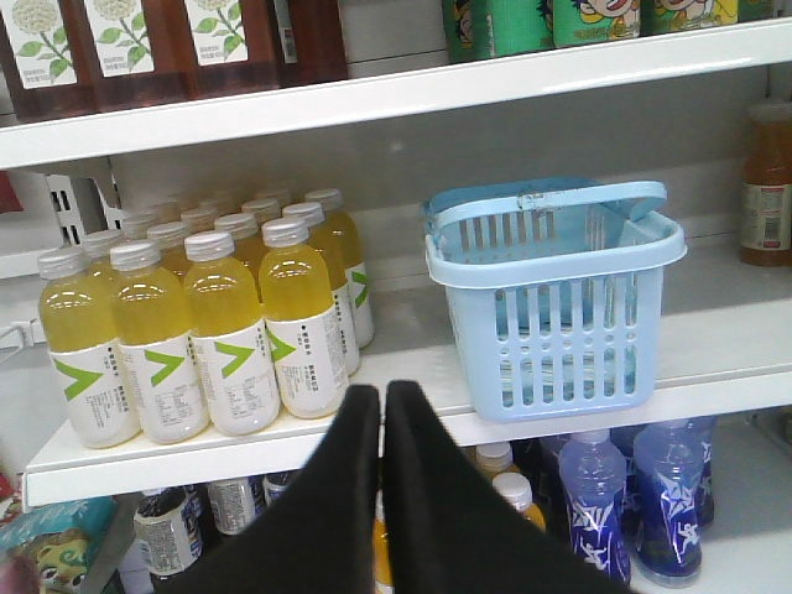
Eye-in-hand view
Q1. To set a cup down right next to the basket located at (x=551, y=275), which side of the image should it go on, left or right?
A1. right

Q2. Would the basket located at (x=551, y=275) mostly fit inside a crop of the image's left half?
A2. no

